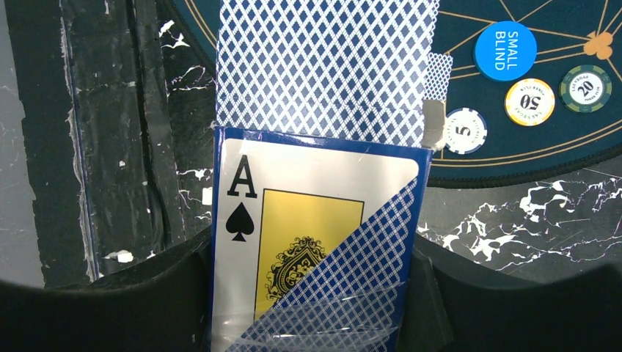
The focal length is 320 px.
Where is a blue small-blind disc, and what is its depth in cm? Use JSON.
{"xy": [506, 47], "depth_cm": 26.6}
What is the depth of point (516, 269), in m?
0.28
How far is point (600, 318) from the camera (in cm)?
3.7
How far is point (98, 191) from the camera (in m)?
0.31
